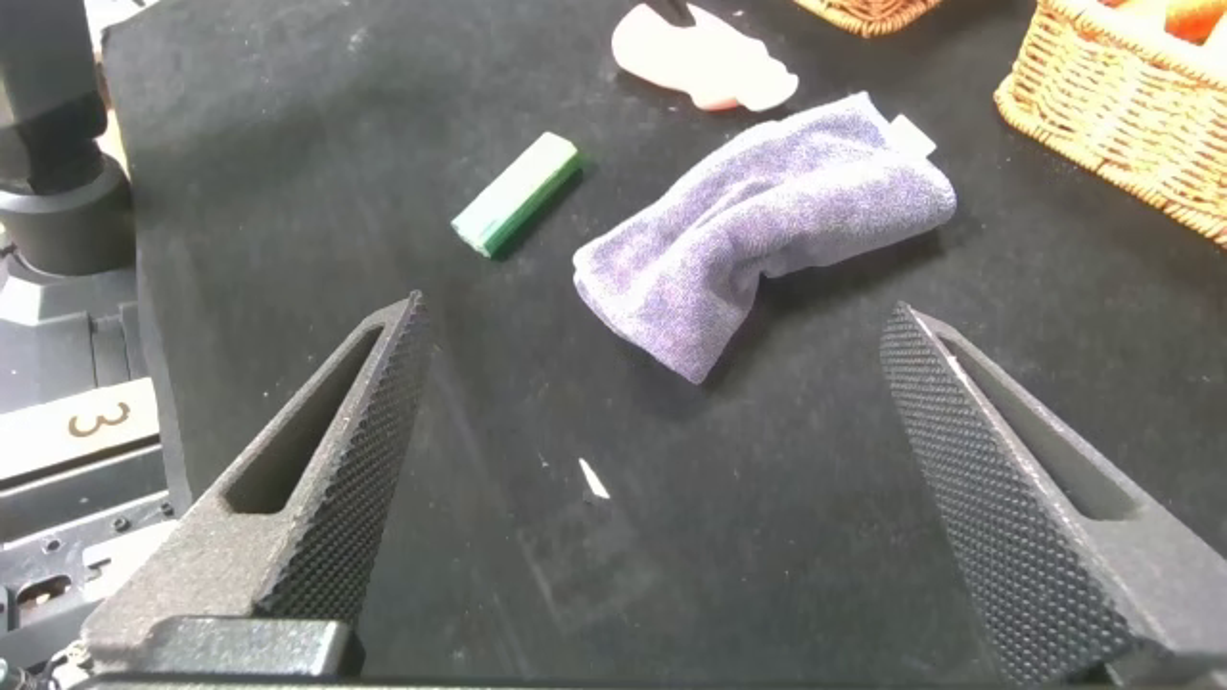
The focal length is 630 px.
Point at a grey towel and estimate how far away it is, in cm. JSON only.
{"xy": [808, 194], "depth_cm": 27.5}
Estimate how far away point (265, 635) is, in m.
0.07
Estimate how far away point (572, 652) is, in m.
0.25
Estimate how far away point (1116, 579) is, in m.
0.07
